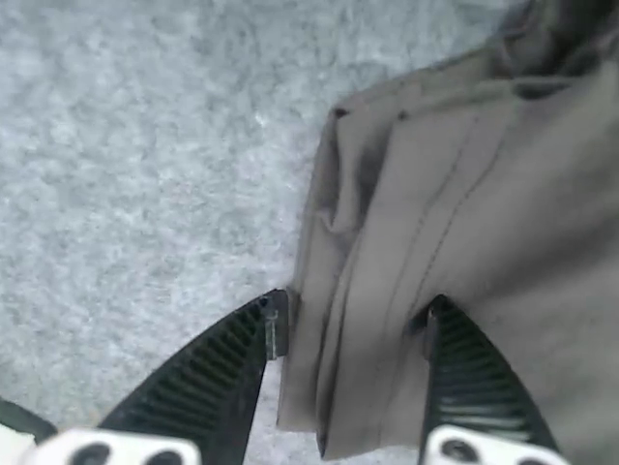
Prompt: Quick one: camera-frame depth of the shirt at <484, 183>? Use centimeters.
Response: 10.3

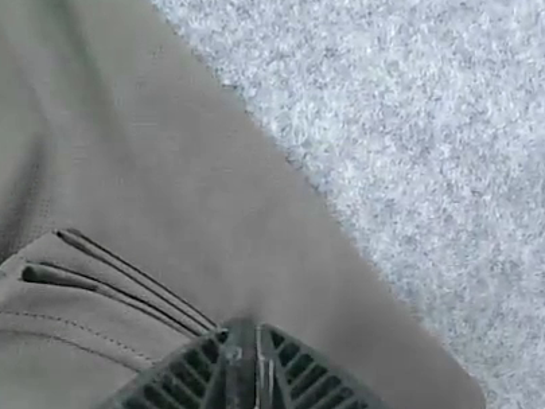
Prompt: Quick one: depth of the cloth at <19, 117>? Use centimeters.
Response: 17.7

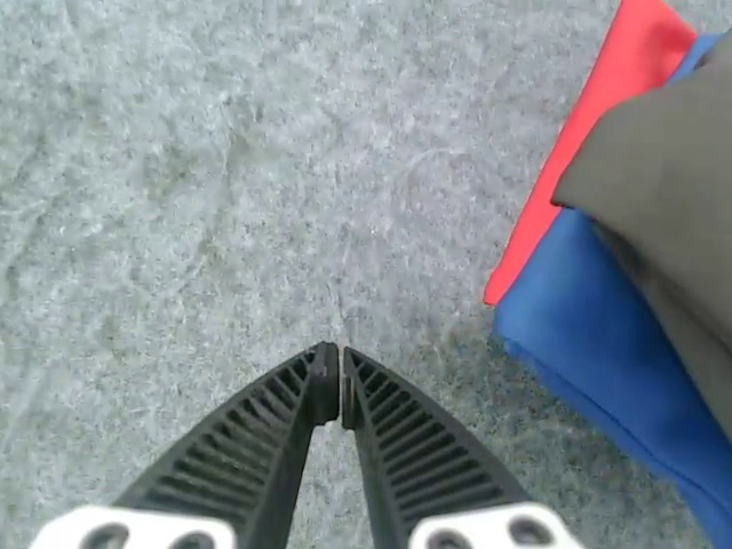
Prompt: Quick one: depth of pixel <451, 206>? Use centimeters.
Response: 21.3

